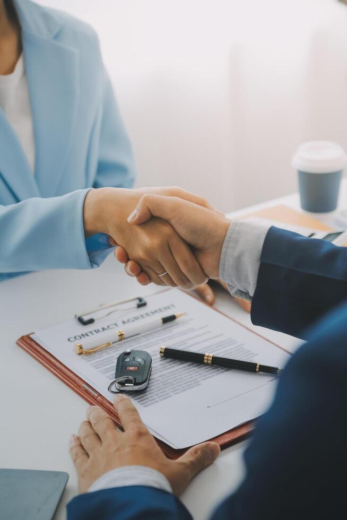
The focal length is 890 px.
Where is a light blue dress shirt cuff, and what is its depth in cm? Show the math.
Position in the image: (131, 478)
Edge pixels: (91, 485), (166, 478)
Size in pixels = sqrt((166 - 91)^2 + (485 - 478)^2) = 75 px
Physical size ≈ 7.0 cm
Distance = focal length * physical size / size in pixels = 890 * 7.0 / 75 = 83.1 cm
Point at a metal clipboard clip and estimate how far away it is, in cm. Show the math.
Position in the image: (109, 306)
Edge pixels: (76, 319), (144, 299)
Size in pixels = sqrt((144 - 76)^2 + (319 - 299)^2) = 71 px
Physical size ≈ 9.0 cm
Distance = focal length * physical size / size in pixels = 890 * 9.0 / 71 = 112.8 cm
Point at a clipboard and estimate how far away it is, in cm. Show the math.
Position in the image: (110, 409)
Edge pixels: (18, 345), (254, 424)
Size in pixels = sqrt((254 - 18)^2 + (424 - 345)^2) = 249 px
Physical size ≈ 27.1 cm
Distance = focal length * physical size / size in pixels = 890 * 27.1 / 249 = 96.9 cm
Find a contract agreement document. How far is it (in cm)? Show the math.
Position in the image: (176, 382)
Edge pixels: (38, 331), (274, 392)
Size in pixels = sqrt((274 - 38)^2 + (392 - 331)^2) = 244 px
Physical size ≈ 27.2 cm
Distance = focal length * physical size / size in pixels = 890 * 27.2 / 244 = 99.2 cm
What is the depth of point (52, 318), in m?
1.13
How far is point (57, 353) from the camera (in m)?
1.03
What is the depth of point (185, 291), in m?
1.18
